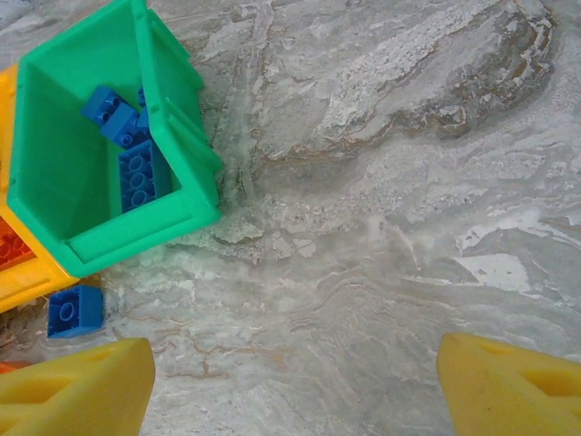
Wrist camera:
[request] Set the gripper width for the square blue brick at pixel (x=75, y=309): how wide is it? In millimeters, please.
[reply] 39
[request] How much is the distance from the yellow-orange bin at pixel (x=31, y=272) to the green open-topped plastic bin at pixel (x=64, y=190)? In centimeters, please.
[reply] 6.4
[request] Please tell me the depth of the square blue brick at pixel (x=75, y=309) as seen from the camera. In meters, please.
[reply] 0.257
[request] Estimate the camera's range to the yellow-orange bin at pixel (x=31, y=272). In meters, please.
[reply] 0.253
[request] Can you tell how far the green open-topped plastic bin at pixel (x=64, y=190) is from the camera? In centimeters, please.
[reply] 25.9
